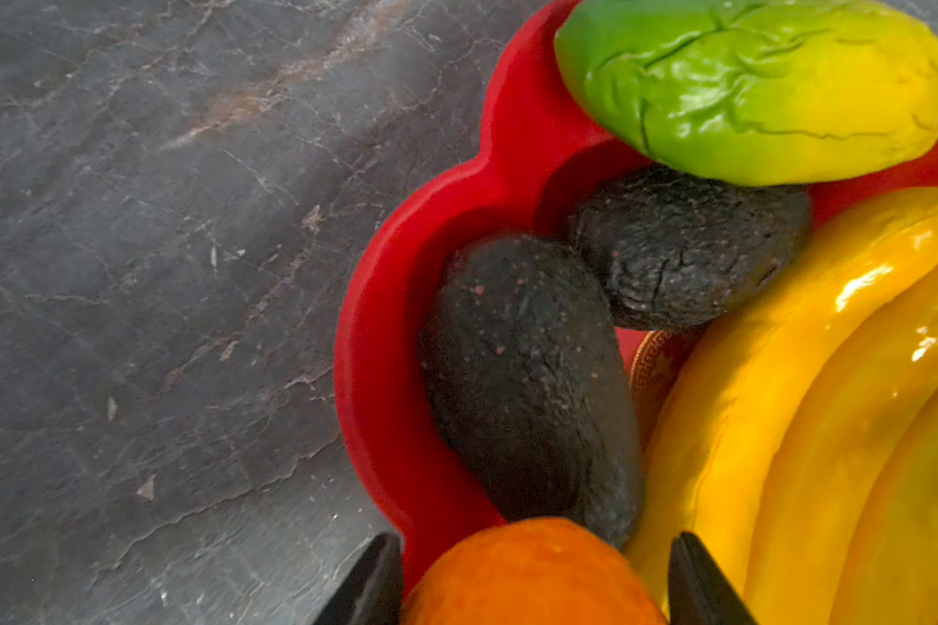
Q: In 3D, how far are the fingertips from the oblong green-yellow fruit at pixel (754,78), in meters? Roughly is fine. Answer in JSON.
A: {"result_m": 0.11}
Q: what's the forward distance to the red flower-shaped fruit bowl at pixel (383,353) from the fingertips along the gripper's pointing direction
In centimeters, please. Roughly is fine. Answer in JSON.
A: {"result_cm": 4}
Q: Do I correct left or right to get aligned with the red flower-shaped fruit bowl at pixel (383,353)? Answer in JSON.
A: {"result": "left"}
